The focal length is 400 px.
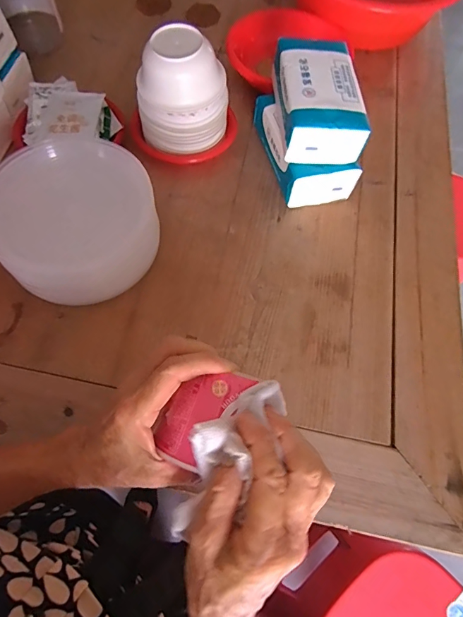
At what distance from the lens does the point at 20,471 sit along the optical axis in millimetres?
286

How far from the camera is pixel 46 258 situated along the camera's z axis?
1.291 ft

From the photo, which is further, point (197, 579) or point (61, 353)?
point (61, 353)

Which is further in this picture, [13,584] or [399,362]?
[399,362]

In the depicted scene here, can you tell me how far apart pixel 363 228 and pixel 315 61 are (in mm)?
211

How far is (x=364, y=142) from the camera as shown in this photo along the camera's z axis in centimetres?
46.1

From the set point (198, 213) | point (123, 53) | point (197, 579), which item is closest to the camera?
point (197, 579)

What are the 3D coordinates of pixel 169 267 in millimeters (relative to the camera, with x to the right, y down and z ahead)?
(-74, -49, 477)

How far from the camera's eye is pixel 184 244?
1.620 feet

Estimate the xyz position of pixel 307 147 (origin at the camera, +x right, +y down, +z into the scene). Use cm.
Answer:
(8.9, -18.8, 46.5)

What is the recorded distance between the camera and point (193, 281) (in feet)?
1.544

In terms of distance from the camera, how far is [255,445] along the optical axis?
23.8 cm

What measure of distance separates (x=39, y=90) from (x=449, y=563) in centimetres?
143.9

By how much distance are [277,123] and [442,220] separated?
0.254 metres

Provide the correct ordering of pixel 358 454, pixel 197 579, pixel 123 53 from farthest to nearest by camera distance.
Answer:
pixel 123 53 > pixel 358 454 > pixel 197 579

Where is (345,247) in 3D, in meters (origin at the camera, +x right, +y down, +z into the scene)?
(0.145, -0.078, 0.507)

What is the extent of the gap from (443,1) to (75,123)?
60.2cm

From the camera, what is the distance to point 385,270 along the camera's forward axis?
0.494 meters

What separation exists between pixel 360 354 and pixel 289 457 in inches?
8.99

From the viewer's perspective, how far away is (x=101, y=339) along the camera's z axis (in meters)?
0.436

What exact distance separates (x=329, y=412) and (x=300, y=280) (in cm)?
15.9

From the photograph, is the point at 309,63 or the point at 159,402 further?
the point at 309,63

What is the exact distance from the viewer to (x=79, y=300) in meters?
0.433
